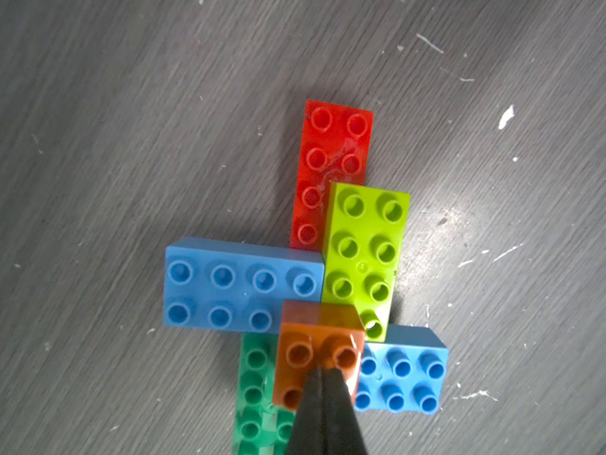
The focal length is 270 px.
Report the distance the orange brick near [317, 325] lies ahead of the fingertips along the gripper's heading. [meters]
0.009 m
